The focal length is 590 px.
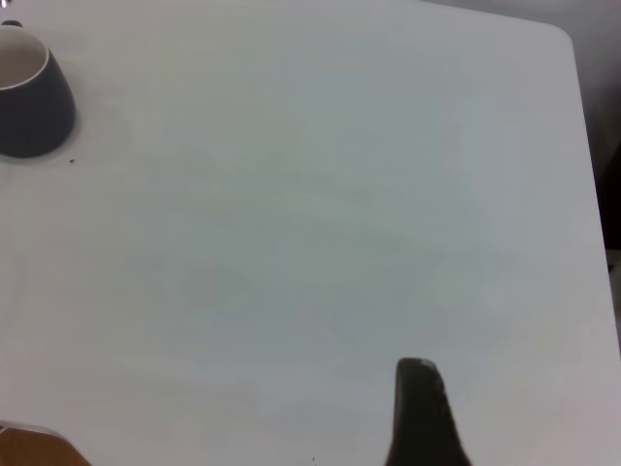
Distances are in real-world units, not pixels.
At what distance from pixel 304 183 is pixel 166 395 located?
0.23 meters

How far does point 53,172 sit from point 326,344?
0.29m

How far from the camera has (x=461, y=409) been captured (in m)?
0.47

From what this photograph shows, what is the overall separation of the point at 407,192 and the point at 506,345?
0.545 feet

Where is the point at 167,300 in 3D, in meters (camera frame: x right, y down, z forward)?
(-0.115, 0.052, 0.492)

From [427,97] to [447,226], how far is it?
0.16 m

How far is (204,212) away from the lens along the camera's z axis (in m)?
0.54

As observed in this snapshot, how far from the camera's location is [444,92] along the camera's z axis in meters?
0.63

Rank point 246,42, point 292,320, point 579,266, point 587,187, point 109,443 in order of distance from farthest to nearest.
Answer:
point 246,42 > point 587,187 > point 579,266 > point 292,320 > point 109,443

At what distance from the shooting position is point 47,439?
0.43m

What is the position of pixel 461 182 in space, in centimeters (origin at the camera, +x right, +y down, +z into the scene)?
(15.3, -5.5, 58.0)

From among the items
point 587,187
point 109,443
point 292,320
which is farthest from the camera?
point 587,187

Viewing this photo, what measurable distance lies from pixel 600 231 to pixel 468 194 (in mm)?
129

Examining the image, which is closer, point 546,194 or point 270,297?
point 270,297

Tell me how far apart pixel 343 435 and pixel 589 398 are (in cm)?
20.7

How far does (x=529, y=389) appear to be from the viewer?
1.595 feet

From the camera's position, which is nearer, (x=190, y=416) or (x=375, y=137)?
(x=190, y=416)

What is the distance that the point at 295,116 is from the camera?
0.60 metres

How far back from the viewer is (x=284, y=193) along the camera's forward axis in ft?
1.82

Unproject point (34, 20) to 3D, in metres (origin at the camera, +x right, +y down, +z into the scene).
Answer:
(-0.284, -0.228, 0.625)

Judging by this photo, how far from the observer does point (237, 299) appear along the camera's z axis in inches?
19.62

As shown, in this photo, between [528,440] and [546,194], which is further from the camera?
[546,194]

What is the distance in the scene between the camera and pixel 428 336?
49.9 centimetres
